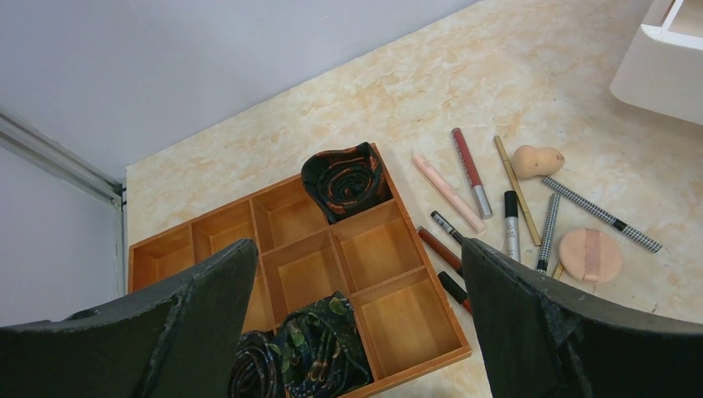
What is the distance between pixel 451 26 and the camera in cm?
58.8

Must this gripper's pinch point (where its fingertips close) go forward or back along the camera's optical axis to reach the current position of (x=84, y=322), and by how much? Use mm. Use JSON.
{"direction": "back", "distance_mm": 87}

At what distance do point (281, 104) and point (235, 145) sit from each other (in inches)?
3.99

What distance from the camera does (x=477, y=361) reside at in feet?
1.154

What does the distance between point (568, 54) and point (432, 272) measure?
38.9cm

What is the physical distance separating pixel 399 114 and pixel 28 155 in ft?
1.719

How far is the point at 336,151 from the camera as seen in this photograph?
42.3 centimetres

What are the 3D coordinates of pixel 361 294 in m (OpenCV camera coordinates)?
(0.004, 0.099, 0.369)

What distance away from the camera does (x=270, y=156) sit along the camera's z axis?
1.784 feet

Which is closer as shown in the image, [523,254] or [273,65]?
[523,254]

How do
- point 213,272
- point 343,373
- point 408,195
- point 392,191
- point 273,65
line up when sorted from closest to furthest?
point 213,272 → point 343,373 → point 392,191 → point 408,195 → point 273,65

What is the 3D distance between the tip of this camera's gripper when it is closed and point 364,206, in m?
0.253

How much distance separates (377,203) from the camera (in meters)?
0.410

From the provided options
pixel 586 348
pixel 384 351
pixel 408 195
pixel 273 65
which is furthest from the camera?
pixel 273 65

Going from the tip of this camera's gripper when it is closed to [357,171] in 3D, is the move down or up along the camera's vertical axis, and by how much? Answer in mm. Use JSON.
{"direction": "up", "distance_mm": 52}

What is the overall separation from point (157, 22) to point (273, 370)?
1.460 ft

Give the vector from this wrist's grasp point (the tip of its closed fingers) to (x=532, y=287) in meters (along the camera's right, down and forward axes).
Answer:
(0.045, 0.003, -0.059)

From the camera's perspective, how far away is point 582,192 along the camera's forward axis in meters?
0.406

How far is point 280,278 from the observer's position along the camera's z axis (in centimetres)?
43.7

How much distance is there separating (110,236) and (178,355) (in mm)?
618

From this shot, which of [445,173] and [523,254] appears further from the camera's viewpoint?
[445,173]

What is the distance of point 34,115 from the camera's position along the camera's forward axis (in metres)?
0.490

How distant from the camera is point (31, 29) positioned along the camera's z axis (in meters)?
0.416

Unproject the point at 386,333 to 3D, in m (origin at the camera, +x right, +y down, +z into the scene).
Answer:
(0.031, 0.143, 0.379)

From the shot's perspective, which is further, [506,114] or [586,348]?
[506,114]

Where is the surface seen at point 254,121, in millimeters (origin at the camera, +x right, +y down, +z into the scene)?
(-168, -128, 589)

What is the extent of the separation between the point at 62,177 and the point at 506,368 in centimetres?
66.6
